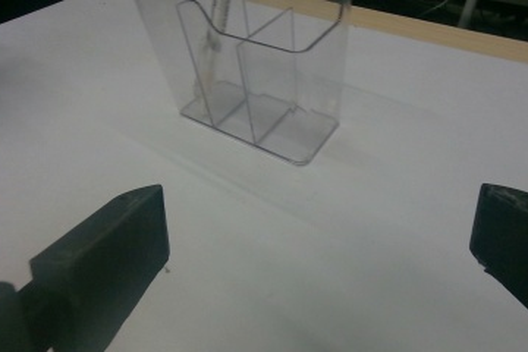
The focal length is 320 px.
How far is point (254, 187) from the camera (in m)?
0.217
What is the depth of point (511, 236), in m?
0.073
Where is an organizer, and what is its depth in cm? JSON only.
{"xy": [261, 47], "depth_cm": 16.8}
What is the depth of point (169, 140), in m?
0.252
